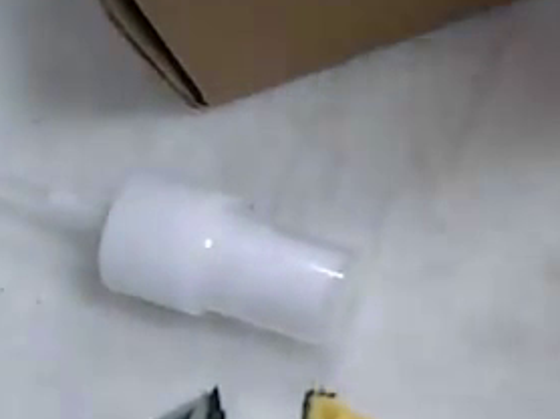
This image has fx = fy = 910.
Who's farther from the camera here, the point at [289, 7] or the point at [25, 115]? Tell me briefly. The point at [25, 115], I'd say.
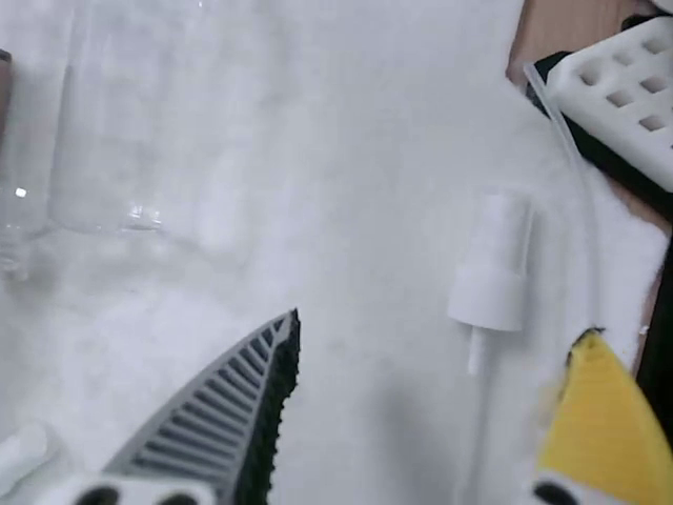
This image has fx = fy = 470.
Who's farther from the camera here, the point at [621, 235] or the point at [333, 347]? Tell me briefly. The point at [333, 347], I'd say.
